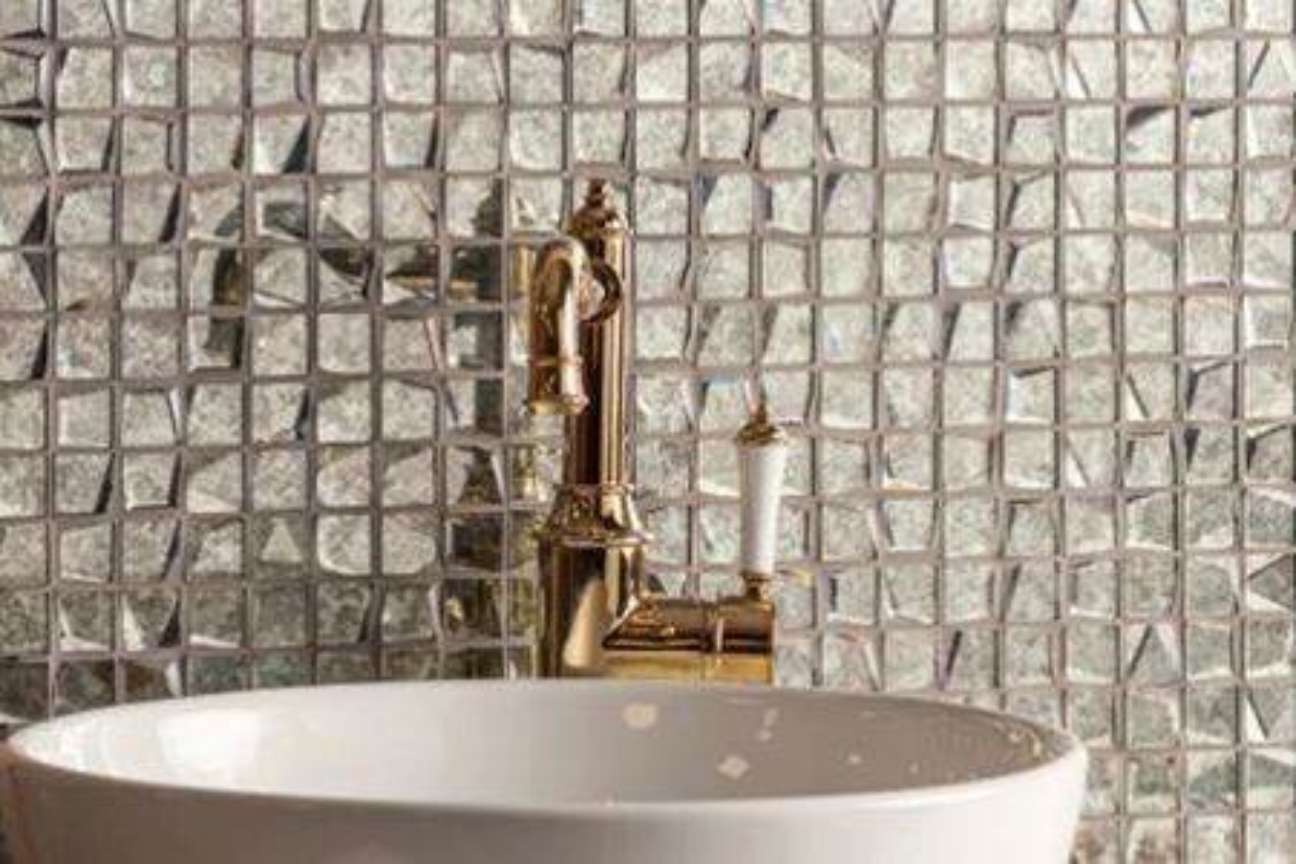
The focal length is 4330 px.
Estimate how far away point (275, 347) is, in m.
1.726
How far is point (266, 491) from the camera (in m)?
1.726
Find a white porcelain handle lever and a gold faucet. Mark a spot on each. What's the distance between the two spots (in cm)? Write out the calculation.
White porcelain handle lever: pixel (758, 491), depth ≈ 170.8 cm
Gold faucet: pixel (603, 488), depth ≈ 169.0 cm
Offset in the image plane ≈ 6.1 cm
Depth offset = 170.8 - 169.0 = 1.8 cm
Total distance = sqrt(offset in the image plane^2 + depth offset^2) = sqrt(6.1^2 + 1.8^2) = 6.4 cm
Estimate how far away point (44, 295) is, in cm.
170.9
